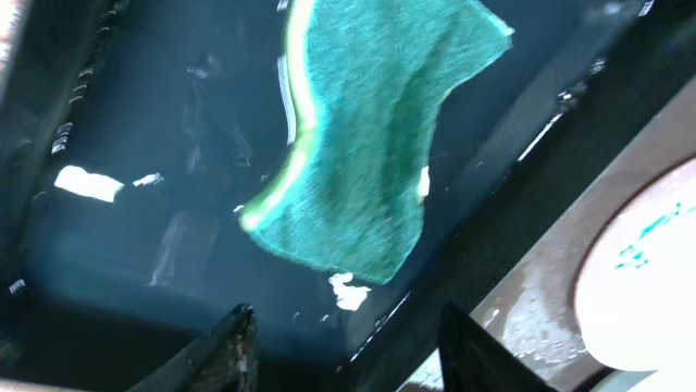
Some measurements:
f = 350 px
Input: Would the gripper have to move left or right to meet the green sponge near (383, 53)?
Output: right
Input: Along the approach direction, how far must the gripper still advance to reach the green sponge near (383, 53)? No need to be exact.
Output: 5cm
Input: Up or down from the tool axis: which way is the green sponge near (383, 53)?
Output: up
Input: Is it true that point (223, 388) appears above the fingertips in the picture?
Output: no
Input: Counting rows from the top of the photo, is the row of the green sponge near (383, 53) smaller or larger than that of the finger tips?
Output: smaller
